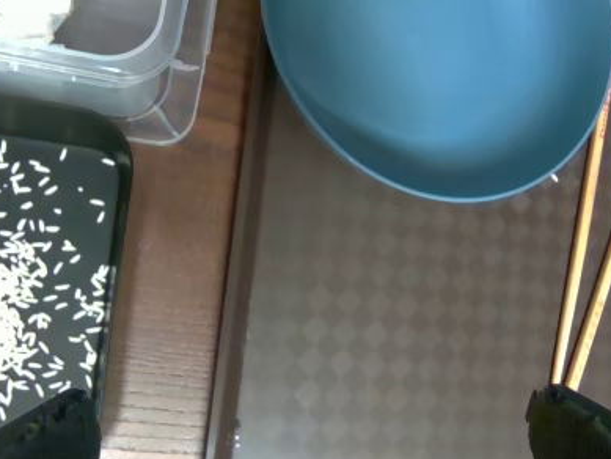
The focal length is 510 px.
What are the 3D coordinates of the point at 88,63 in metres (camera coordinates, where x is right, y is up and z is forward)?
(-0.072, 0.055, 0.170)

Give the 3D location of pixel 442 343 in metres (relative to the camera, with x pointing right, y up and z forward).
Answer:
(0.081, -0.067, 0.300)

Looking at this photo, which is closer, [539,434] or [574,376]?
[539,434]

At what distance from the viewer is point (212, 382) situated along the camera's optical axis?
10.57 inches

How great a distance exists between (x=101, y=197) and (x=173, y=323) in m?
0.074

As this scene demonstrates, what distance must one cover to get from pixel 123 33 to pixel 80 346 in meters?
0.162

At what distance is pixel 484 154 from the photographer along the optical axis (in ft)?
0.986

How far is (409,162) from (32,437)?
0.806ft

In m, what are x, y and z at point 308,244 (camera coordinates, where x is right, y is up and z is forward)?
(0.002, -0.008, 0.285)

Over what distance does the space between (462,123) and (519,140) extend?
3.4 centimetres

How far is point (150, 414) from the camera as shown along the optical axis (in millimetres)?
260

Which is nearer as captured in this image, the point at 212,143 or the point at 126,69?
the point at 126,69

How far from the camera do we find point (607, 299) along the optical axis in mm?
328

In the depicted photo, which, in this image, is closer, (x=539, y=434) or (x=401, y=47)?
(x=539, y=434)

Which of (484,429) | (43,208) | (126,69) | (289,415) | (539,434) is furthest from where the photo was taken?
(484,429)

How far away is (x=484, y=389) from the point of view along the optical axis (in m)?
0.304

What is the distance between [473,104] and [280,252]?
15.0 cm

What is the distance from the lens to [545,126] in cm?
29.3

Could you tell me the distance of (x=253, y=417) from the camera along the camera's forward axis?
27.1 cm

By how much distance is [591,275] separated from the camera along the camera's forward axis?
1.070ft

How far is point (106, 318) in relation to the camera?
25.7 centimetres

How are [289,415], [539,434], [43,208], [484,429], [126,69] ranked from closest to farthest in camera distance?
[539,434] < [126,69] < [43,208] < [289,415] < [484,429]

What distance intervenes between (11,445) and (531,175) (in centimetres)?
26.1
